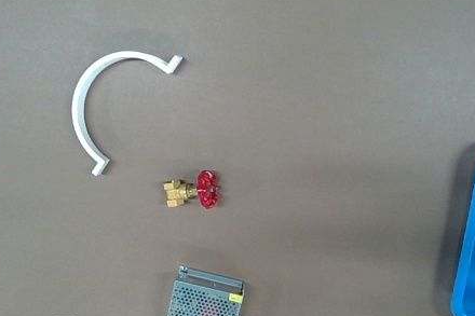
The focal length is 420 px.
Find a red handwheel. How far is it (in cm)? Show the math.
Position in the image: (206, 187)
Opposite edges: (208, 170), (208, 208)
Size in pixels = 208 - 170 = 38 px
Real size ≈ 5.1 cm
Distance from the camera = focal length · real size / size in pixels = 420 · 5.1 / 38 = 56.4 cm
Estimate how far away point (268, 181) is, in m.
0.589
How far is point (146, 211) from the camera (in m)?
0.606
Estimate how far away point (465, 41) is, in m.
0.540
